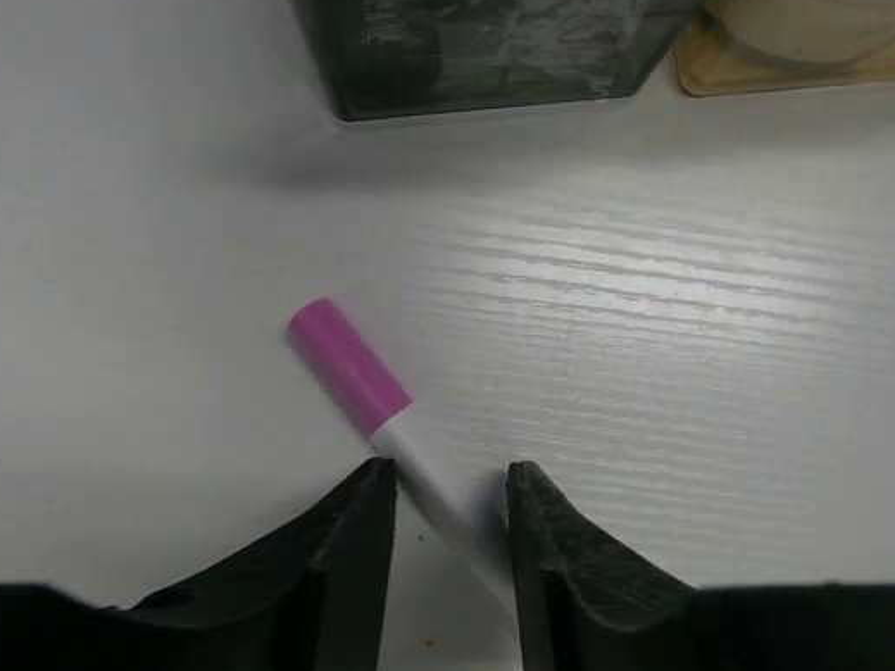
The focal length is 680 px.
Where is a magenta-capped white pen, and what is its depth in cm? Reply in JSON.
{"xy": [461, 509], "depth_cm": 15.2}
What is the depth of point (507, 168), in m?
0.157
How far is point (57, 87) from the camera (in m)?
0.150
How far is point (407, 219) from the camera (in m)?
0.155
